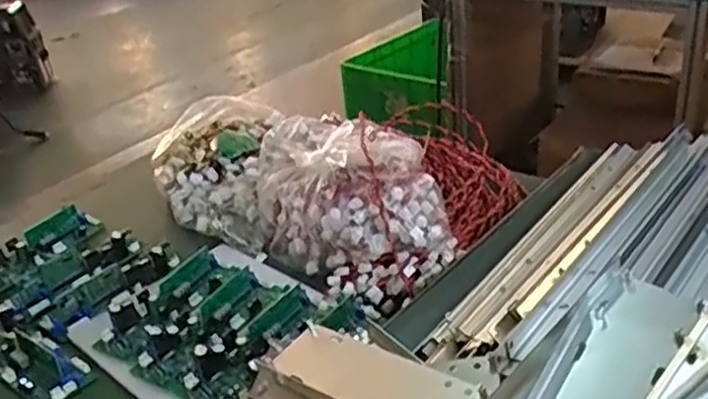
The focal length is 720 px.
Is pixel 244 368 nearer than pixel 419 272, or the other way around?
pixel 244 368

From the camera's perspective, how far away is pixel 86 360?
28.91 inches

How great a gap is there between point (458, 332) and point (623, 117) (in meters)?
1.691

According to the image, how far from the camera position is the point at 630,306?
455 mm

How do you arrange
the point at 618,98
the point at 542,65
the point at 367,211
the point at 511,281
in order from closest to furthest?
the point at 511,281 < the point at 367,211 < the point at 618,98 < the point at 542,65

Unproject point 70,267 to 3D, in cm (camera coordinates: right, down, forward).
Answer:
(-34.7, 8.3, 87.7)

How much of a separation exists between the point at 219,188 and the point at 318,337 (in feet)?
1.436

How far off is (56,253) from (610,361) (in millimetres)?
764

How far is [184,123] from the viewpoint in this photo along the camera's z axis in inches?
42.85

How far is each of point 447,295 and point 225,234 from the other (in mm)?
348

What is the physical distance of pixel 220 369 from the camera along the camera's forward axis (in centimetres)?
68.8

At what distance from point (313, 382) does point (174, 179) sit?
52.1cm

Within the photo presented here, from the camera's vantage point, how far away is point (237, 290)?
2.599 feet

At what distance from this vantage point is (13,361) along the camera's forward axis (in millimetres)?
740

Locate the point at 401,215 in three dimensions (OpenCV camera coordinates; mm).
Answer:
(54, 18, 801)

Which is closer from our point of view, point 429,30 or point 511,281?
point 511,281

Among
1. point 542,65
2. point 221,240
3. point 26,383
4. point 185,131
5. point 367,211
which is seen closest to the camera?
point 26,383

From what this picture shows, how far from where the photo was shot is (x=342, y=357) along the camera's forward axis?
55.1 centimetres

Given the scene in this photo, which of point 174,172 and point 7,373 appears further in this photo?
point 174,172

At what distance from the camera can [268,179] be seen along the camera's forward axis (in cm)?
90.6

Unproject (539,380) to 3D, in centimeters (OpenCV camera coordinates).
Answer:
(10.9, 10.6, 41.9)

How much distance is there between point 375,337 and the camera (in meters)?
0.622

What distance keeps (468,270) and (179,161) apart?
0.478m
